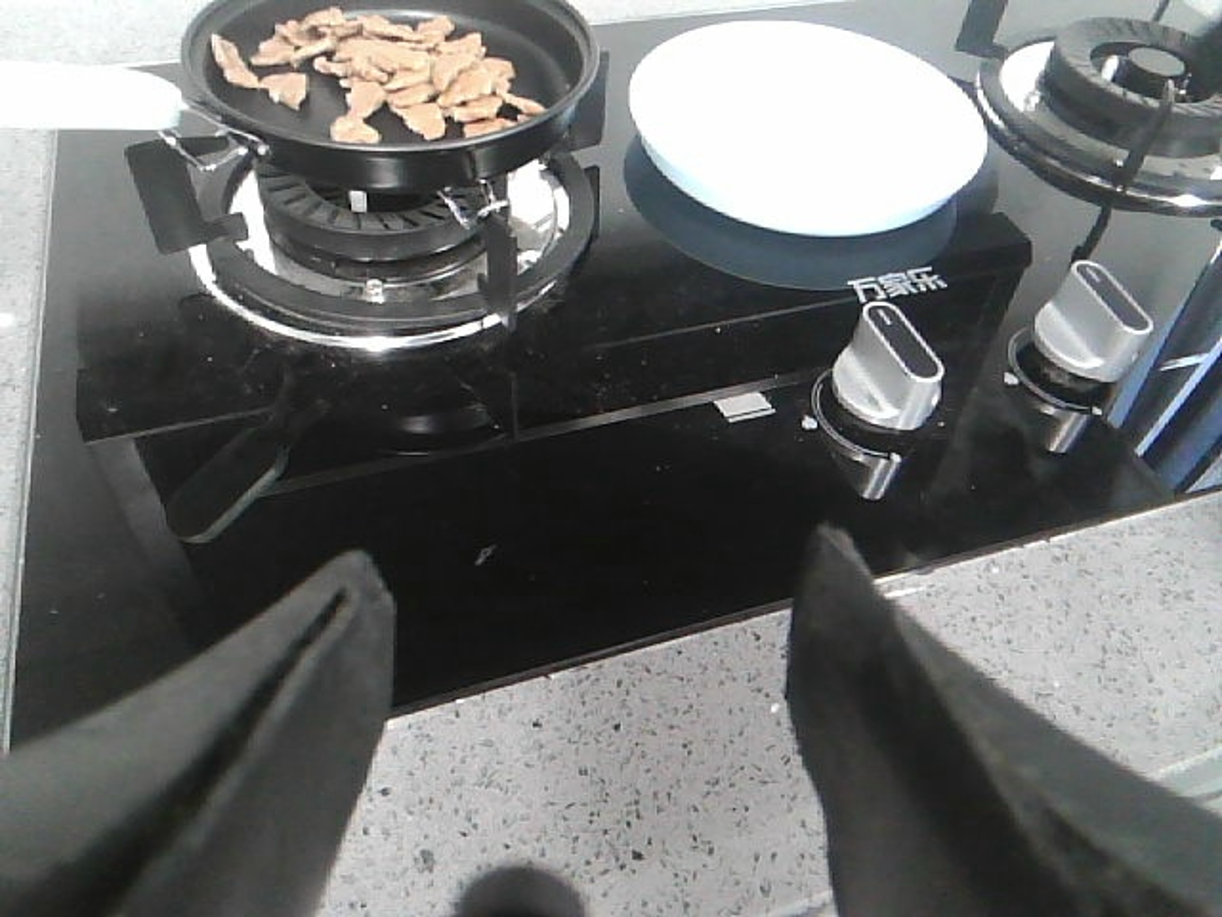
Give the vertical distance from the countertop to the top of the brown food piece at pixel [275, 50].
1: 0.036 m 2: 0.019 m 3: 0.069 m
3

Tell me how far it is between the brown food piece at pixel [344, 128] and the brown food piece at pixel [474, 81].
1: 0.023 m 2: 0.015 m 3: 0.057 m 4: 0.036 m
3

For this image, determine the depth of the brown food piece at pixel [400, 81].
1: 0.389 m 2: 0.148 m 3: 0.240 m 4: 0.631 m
1

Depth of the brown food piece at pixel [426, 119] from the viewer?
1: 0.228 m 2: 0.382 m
2

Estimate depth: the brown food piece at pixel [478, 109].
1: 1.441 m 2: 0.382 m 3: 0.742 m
2

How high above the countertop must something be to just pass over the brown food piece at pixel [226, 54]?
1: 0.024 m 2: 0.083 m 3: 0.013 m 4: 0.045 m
2

